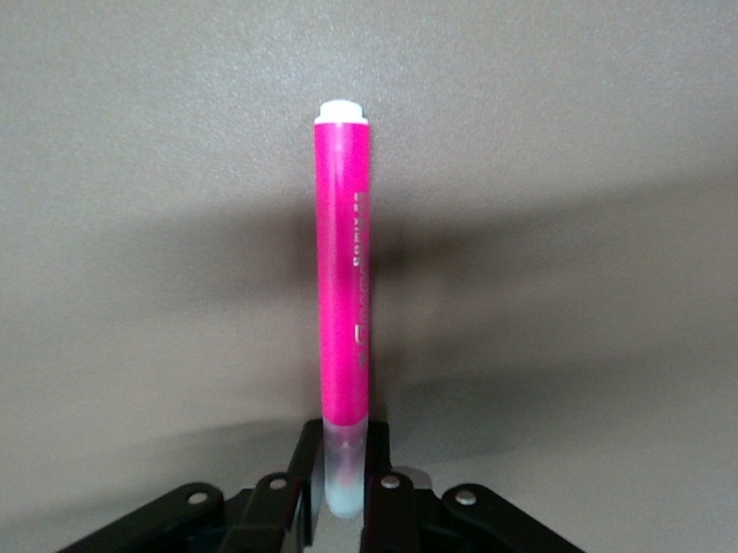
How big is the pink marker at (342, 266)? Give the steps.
Physical size ≈ 12.8 cm
Edges: (342, 100), (342, 516)
Apparent size = 516 - 100 = 416 px
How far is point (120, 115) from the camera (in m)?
0.117
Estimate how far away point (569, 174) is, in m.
0.128
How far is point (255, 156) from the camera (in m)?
0.122
